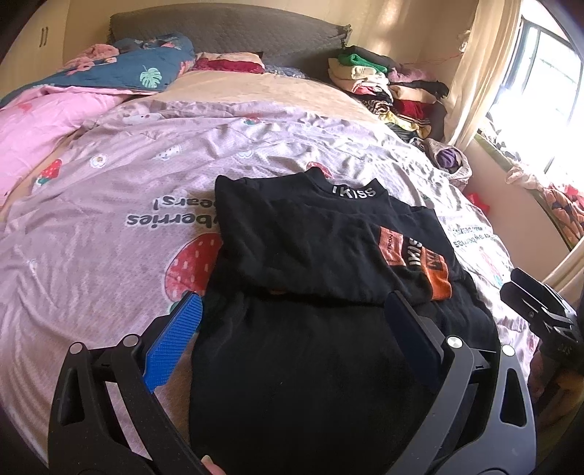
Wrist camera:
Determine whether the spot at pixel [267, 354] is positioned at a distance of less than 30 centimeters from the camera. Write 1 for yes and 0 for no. 1
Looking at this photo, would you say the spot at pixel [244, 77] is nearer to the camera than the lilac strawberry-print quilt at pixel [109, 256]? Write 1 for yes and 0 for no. 0
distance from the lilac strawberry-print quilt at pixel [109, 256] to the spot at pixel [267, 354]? approx 20.4 centimeters
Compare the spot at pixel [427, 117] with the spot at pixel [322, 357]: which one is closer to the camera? Going with the spot at pixel [322, 357].
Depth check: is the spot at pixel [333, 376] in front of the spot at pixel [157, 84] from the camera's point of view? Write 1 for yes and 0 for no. 1
